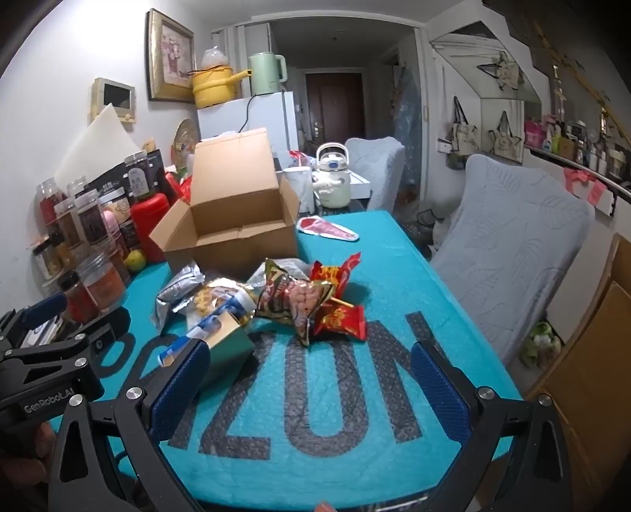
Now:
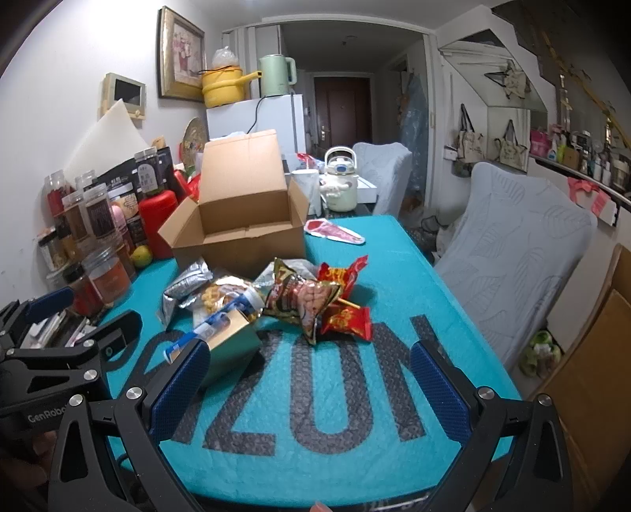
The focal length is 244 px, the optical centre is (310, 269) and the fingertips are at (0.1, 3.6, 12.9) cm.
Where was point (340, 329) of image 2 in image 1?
[334, 329]
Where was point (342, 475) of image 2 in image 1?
[337, 478]
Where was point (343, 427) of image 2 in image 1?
[338, 429]
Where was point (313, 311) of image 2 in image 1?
[305, 312]
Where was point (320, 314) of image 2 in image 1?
[312, 314]
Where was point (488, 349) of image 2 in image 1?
[485, 345]
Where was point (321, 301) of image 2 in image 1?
[313, 301]
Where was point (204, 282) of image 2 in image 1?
[196, 285]
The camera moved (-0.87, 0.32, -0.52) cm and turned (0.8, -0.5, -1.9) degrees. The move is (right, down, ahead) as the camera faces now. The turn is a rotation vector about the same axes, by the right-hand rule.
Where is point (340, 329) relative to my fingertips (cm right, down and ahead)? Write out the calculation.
In image 1: (334, 329)
Lens distortion: small
Without the rotation = (334, 329) rotated by (-0.8, 0.5, 1.9) degrees = (334, 333)
Parallax in x = 334 - 340 = -6 px, too small to triangulate
Depth by eye ~ 29.2 cm
Right of the camera ~ 3.8 cm
Down from the camera ~ 7.4 cm
From the fingertips = (right, down, depth) - fingertips = (3.8, 7.4, 29.2) - (0.1, 3.6, 12.9) = (3.7, 3.8, 16.3) cm
If I closed now, would that point be between the fingertips? no
